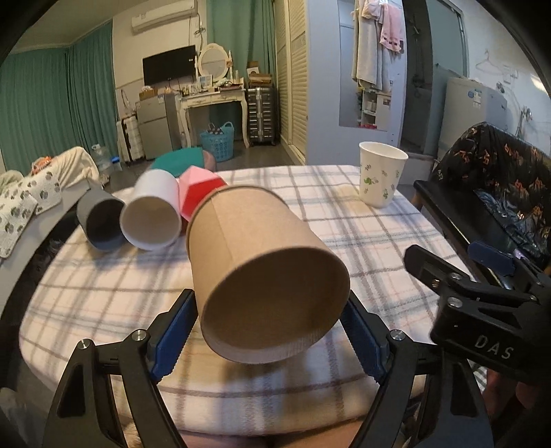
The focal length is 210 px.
Give me the range from the camera to the surface at 321,110. Use millimeters. Format: JSON
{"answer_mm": 1110}
Tell which is farther away: the surface at 164,276 or the surface at 238,253. Format: JSON
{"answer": "surface at 164,276"}
The surface at 153,124 or the surface at 237,325: which one is farther away from the camera? Format: JSON
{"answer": "surface at 153,124"}
How far apart, point to point, are the surface at 96,219 and the surface at 164,276? Use millimeters. Format: JSON
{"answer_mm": 153}
Which is nearer in depth, the surface at 96,219 or the surface at 233,114? Format: JSON
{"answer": "surface at 96,219"}
